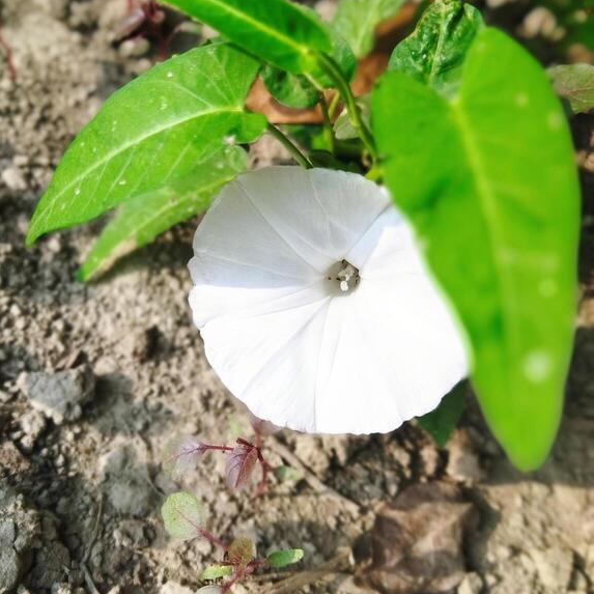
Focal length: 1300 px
Is the withered leaf seen at [418, 543] further away from the camera than the green leaf seen at [493, 224]?
Answer: yes
Would you say the tiny green sprout seen at [221, 575] sits under 60 cm away from the camera?
Answer: yes
How far is the white morning glory flower from me, looking through this camera? I need it in cm.
Answer: 27.7
